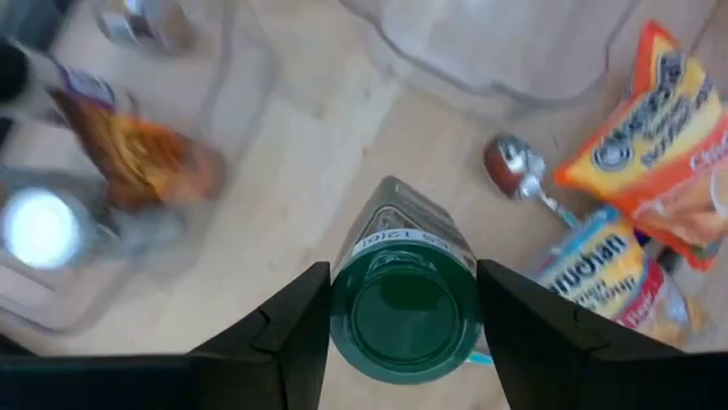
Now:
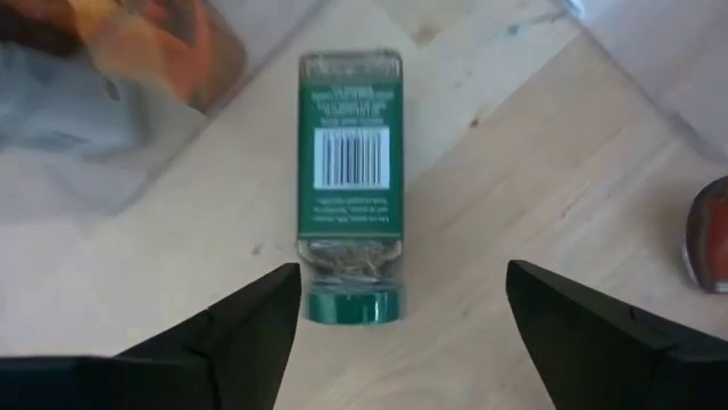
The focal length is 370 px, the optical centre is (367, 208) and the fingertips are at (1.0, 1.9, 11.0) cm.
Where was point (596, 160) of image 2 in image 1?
[437, 146]
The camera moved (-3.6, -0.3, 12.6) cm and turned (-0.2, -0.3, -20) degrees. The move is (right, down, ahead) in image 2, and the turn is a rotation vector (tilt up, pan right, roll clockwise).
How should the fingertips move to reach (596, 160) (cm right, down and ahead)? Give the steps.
In image 1: (437, 146)
Lens distortion: small
With the camera's turn undone = (437, 146) rotated by (0.2, 0.3, 20) degrees = (456, 173)
Disparity in x = 456 - 596 = -140 px
Pixels from centre = 456 - 367 = 89 px
Depth = (focal length · move right - pixels from centre · move ahead) / disparity = (370 · (-3.6) - 89 · 12.6) / (-140) = (-1332 - 1121.4) / (-140) = -2453.4 / (-140) = 17.5 cm
Right of the camera ≈ 11.0 cm
Down from the camera ≈ -2.3 cm
From the fingertips = (right, down, depth) - fingertips = (11.0, -2.3, 17.5) - (1.0, 1.9, 11.0) = (10.0, -4.2, 6.5) cm
Would the fingertips close on that exact spot? no
